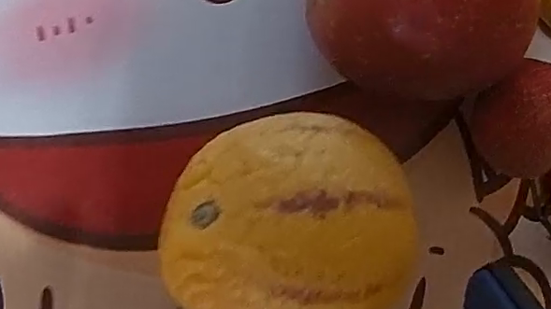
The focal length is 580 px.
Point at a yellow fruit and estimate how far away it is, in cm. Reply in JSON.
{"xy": [289, 227], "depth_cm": 9.8}
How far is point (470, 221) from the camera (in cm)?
15.5
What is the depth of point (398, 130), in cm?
15.8
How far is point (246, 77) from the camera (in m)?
0.157
